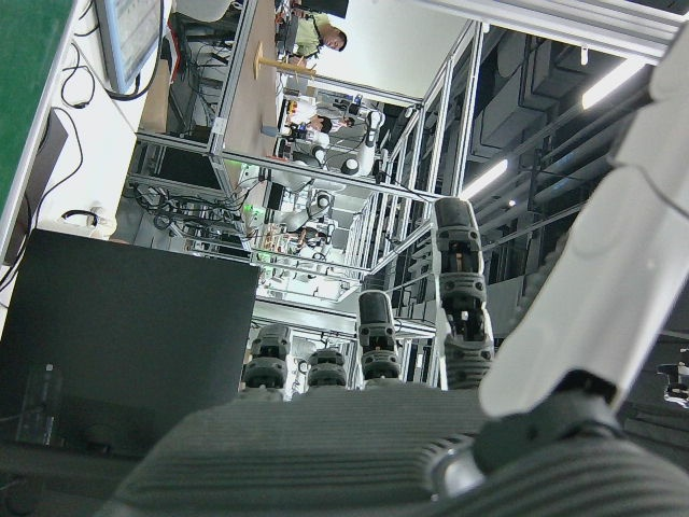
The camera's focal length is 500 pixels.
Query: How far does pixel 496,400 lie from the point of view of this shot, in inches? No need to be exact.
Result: 3 inches.
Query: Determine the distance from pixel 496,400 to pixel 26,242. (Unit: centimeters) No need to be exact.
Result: 81 centimeters.
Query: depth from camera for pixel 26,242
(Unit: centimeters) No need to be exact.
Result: 73 centimeters.
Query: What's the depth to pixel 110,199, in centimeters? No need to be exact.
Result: 114 centimeters.
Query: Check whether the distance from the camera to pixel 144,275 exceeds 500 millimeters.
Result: Yes.
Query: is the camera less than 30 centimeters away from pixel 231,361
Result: No.
